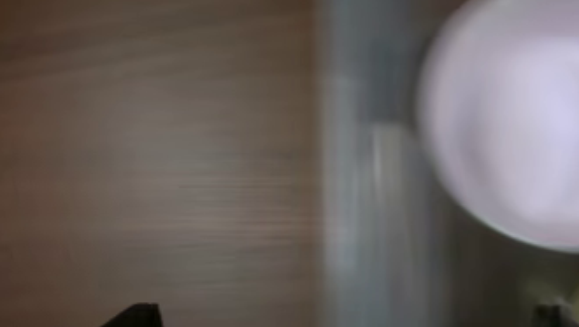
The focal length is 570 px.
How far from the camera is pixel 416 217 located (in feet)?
1.018

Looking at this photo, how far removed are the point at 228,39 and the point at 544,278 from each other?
9.02 inches

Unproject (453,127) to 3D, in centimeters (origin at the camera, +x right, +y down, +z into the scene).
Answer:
(7.3, -1.6, 24.7)

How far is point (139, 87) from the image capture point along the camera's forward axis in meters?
0.371

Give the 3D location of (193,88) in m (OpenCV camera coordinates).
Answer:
(-0.058, -0.047, 0.360)

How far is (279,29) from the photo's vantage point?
0.348 metres

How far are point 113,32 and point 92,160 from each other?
85mm

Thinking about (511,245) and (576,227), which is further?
(511,245)

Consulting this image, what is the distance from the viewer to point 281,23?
0.348 meters

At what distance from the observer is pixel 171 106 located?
363mm

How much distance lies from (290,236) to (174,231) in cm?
7.2

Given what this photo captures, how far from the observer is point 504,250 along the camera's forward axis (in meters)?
0.294

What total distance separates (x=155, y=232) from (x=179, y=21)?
13.3 centimetres

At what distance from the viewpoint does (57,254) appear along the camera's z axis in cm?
37.1

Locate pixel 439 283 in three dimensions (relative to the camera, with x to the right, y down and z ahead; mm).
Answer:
(81, 64, 302)

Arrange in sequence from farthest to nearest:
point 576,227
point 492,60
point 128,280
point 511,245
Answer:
point 128,280 → point 511,245 → point 492,60 → point 576,227

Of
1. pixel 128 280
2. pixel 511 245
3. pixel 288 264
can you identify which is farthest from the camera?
pixel 128 280

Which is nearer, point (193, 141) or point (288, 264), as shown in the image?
point (288, 264)

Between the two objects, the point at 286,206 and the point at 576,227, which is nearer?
the point at 576,227

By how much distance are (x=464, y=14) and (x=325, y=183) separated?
12.7 cm

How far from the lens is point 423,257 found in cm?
30.6

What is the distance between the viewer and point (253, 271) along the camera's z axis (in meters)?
0.333

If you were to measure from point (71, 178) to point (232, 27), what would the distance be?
14.0cm
